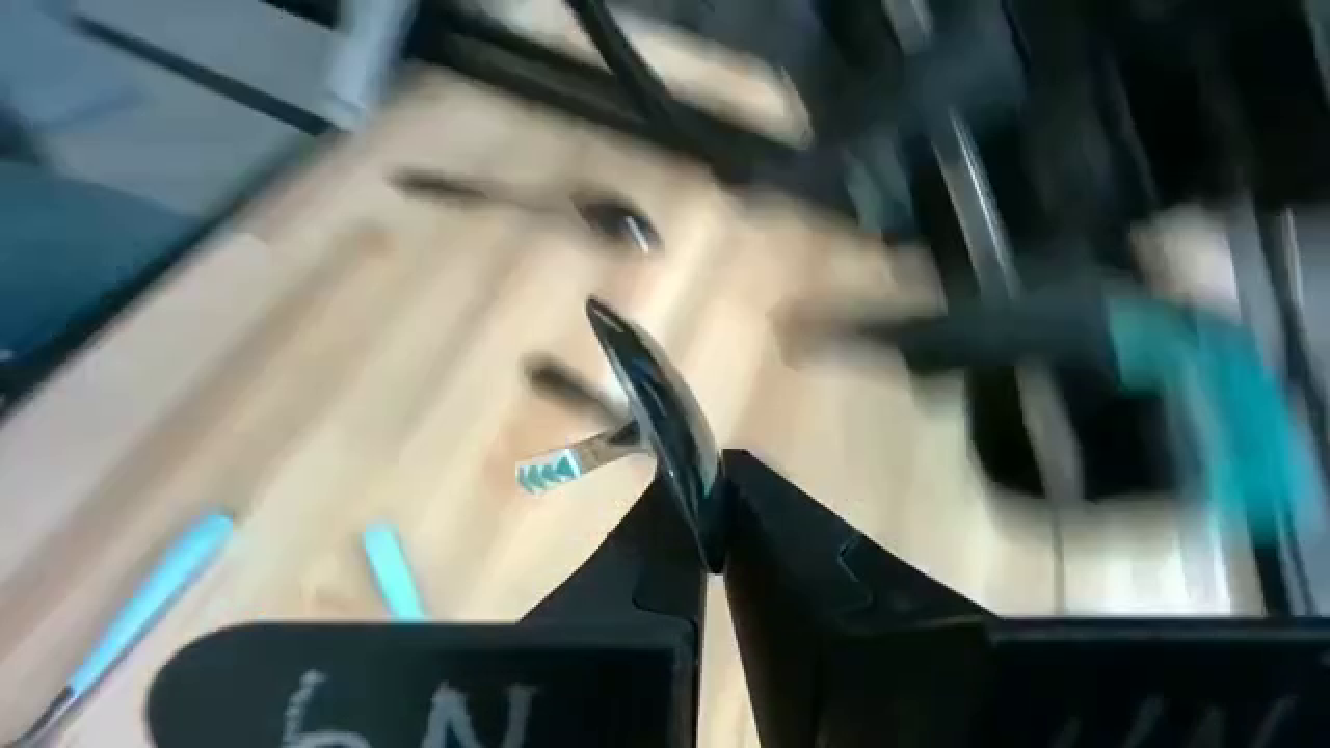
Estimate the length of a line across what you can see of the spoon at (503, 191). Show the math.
Real size ≈ 18.8 cm
Edges: (419, 170), (654, 230)
Size in the image = √((654 - 419)² + (230 - 170)²) = 243 px
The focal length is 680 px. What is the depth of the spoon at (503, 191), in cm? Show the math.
Depth = focal length × real size / size in the image = 680 × 18.8 / 243 = 52.6 cm
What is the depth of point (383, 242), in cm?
47.4
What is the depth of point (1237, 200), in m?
0.163
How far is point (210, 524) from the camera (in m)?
0.339
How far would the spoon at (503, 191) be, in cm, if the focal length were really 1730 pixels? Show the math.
Depth = focal length × real size / size in the image = 1730 × 18.8 / 243 = 133.8 cm
